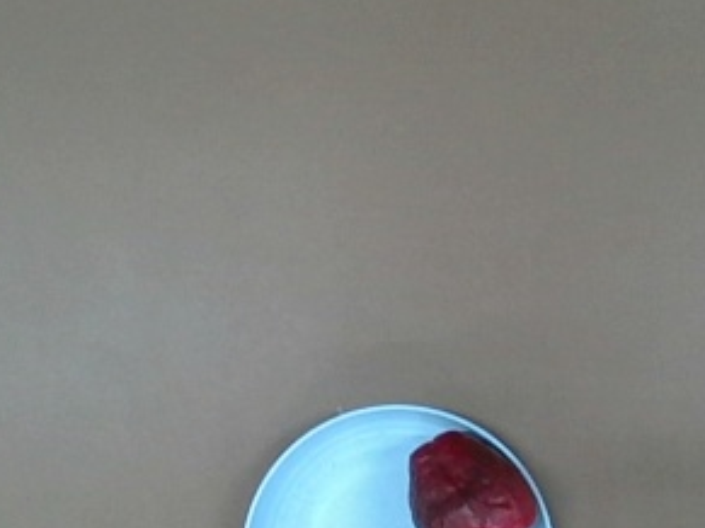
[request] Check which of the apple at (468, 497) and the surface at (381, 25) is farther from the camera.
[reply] surface at (381, 25)
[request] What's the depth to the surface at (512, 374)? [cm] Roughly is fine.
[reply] 61
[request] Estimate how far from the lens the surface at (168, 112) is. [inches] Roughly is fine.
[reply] 26
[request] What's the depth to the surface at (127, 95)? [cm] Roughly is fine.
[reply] 66
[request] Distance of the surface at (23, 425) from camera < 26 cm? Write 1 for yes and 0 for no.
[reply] 0
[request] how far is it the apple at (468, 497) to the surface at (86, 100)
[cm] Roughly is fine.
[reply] 37
